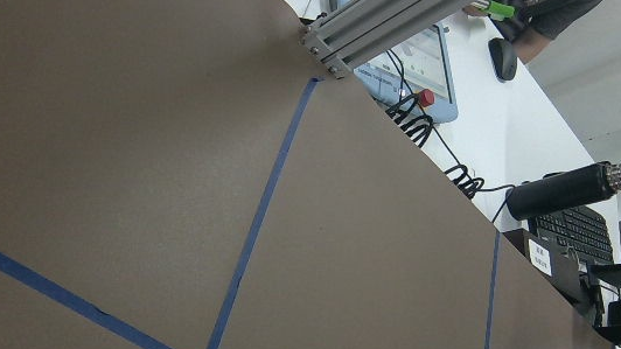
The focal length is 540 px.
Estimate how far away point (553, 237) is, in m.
1.165
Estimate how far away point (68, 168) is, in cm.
39.4
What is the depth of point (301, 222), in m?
0.542
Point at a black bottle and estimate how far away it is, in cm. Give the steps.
Location: (595, 183)
Endpoints: (566, 171), (575, 205)
Apparent span = √((575 - 566)² + (205 - 171)²) = 35 px
Physical span ≈ 6.6 cm
Depth = focal length × physical span / apparent span = 540 × 6.6 / 35 = 101.8 cm
